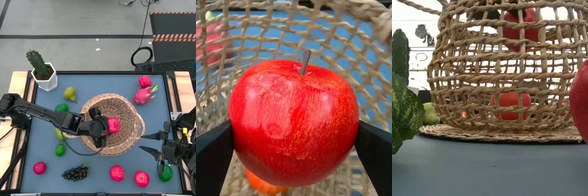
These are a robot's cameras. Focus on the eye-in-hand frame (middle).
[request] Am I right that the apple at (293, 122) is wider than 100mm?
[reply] Nope
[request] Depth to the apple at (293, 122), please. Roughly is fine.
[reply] 8cm
